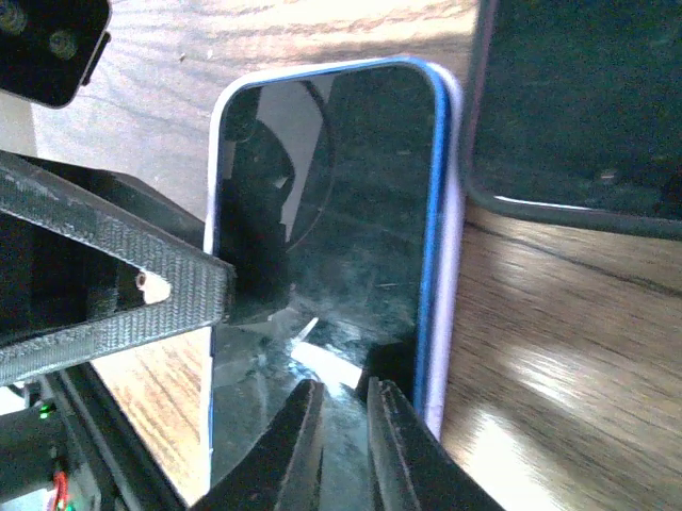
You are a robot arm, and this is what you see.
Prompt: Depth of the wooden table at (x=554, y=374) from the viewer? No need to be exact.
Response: around 4 inches

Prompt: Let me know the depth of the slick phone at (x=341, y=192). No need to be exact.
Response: around 4 inches

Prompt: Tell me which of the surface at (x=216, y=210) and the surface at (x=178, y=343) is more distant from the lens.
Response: the surface at (x=178, y=343)

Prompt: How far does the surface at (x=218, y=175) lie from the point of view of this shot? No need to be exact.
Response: around 5 inches

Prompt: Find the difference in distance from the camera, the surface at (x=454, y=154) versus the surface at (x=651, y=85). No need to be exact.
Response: around 1 inch

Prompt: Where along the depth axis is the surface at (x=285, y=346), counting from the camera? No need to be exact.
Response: around 5 inches

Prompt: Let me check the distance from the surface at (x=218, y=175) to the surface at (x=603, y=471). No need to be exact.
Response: around 5 inches

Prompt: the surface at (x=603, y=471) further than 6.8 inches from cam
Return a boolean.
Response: false

